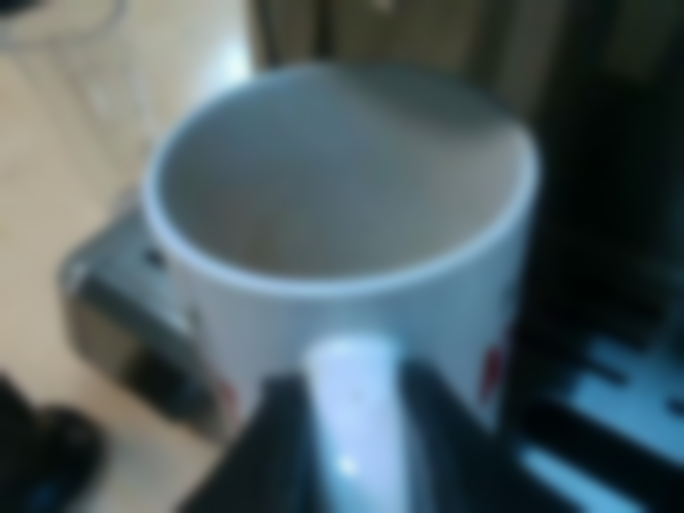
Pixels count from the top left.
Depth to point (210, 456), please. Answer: approx. 0.260 meters
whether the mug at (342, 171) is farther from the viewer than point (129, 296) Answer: no
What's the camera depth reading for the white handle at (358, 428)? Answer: approx. 0.099 meters
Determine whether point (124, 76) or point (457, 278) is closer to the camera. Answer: point (457, 278)
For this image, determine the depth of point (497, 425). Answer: approx. 0.200 meters
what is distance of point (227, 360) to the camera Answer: approx. 0.138 meters
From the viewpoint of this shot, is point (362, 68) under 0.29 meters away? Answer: yes
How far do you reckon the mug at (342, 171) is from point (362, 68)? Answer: approx. 0.028 meters
